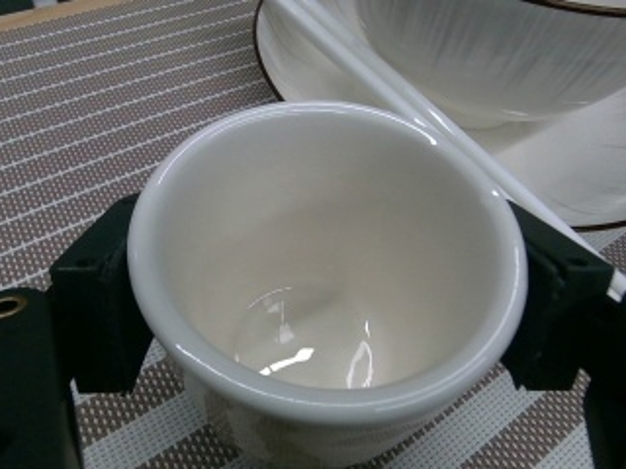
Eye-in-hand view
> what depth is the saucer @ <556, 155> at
Roughly 0.181 metres
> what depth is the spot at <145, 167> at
Roughly 0.160 metres
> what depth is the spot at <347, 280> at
Roughly 0.123 metres
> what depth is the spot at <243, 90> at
Roughly 0.191 metres
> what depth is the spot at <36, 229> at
Roughly 0.139 metres
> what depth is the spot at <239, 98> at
Roughly 0.188 metres
